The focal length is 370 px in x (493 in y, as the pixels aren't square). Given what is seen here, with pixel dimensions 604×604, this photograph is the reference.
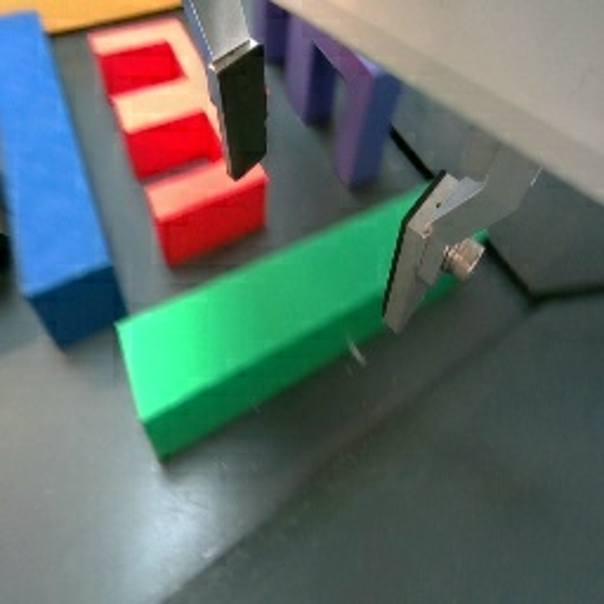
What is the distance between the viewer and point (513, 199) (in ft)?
0.29

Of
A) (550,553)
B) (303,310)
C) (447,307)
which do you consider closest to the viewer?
(550,553)

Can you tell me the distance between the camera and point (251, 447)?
18.1cm

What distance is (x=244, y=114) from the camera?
149 mm

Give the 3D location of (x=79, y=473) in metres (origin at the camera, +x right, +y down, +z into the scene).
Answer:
(-0.099, 0.059, 0.167)

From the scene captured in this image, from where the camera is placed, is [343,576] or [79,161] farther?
[79,161]

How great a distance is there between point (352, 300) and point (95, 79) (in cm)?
26.2

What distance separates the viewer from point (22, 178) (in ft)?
0.63

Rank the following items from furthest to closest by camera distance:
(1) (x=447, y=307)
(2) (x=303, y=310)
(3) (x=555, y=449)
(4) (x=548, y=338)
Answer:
1. (1) (x=447, y=307)
2. (4) (x=548, y=338)
3. (2) (x=303, y=310)
4. (3) (x=555, y=449)

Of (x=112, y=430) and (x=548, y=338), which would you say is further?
(x=548, y=338)

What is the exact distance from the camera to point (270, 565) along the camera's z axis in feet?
0.45

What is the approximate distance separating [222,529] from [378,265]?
0.400ft

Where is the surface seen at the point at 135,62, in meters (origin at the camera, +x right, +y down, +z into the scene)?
(-0.122, -0.137, 0.278)

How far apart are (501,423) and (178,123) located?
0.745 ft

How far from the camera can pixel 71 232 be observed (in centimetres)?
18.0

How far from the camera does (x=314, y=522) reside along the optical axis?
147mm

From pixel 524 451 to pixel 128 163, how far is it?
0.26 meters

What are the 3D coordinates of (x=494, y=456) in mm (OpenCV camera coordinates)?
(79, 46, 145)

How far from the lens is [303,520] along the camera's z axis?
5.92 inches

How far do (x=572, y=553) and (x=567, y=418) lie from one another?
0.178ft

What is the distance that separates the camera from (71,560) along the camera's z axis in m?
0.15

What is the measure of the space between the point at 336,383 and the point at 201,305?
7.9 cm

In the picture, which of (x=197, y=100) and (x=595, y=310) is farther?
(x=197, y=100)
